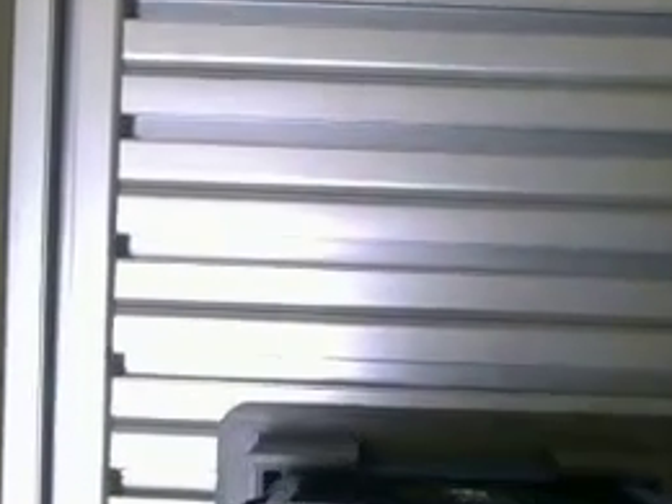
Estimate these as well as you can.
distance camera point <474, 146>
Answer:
Roughly 34.2 cm.
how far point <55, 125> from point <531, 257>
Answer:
Roughly 16.7 cm.
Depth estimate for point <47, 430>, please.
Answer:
Roughly 34.8 cm.
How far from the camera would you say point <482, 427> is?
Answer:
Roughly 33.7 cm.
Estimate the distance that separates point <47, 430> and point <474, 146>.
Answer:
Roughly 17.3 cm.
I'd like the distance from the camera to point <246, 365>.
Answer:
Roughly 34.3 cm.
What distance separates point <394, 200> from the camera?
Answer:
Roughly 34.3 cm.
